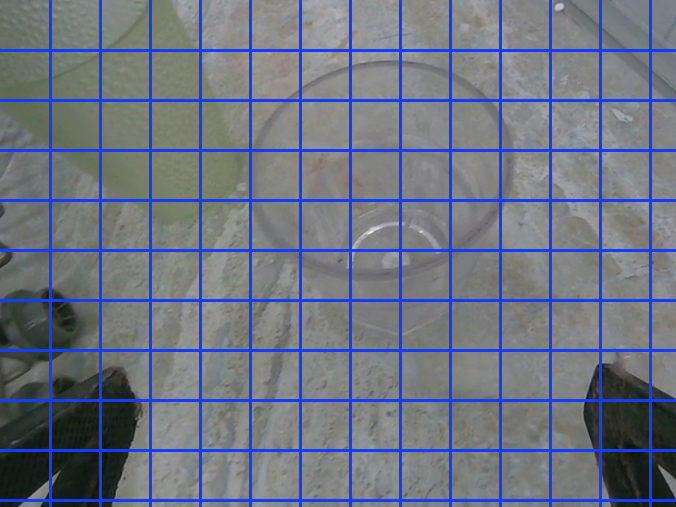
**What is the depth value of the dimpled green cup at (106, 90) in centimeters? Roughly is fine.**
16 centimetres

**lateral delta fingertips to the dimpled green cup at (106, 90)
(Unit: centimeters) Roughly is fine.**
Left by 9 centimetres

